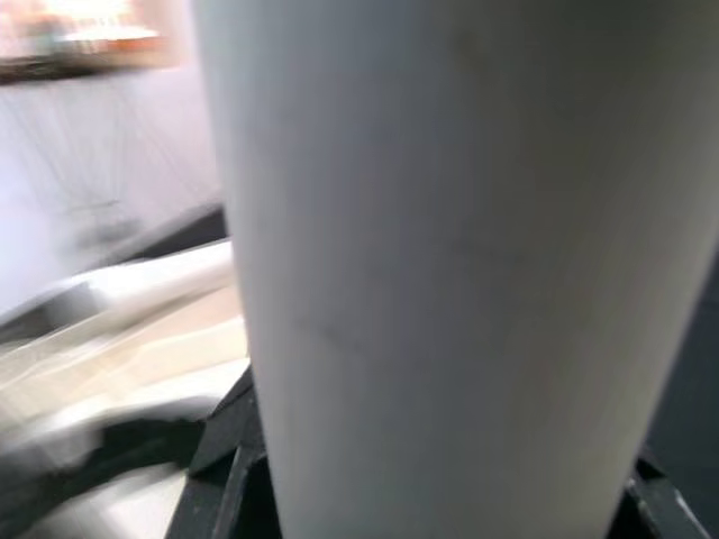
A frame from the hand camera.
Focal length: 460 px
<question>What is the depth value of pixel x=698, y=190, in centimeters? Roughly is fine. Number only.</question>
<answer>4</answer>
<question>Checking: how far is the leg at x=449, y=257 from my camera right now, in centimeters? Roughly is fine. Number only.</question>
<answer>5</answer>
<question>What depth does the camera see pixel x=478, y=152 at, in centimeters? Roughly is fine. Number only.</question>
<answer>4</answer>
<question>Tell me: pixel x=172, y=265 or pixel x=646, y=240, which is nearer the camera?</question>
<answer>pixel x=646, y=240</answer>
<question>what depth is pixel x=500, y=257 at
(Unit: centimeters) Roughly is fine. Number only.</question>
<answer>4</answer>
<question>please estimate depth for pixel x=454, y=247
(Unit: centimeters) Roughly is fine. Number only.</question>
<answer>4</answer>
